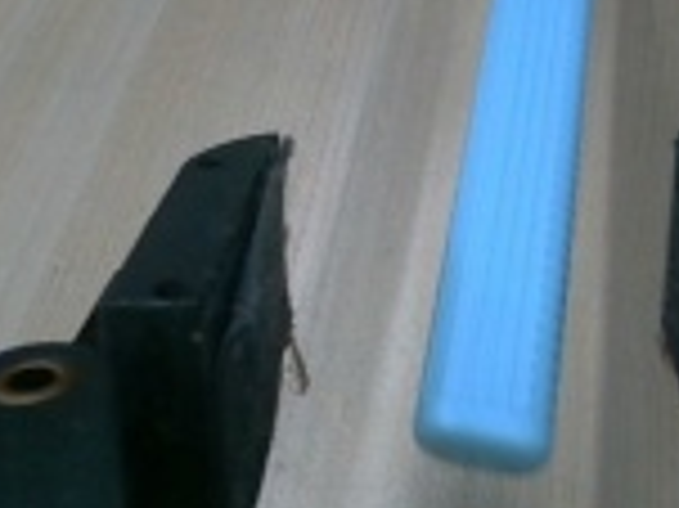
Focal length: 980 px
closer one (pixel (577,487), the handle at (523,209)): handle at (523,209)
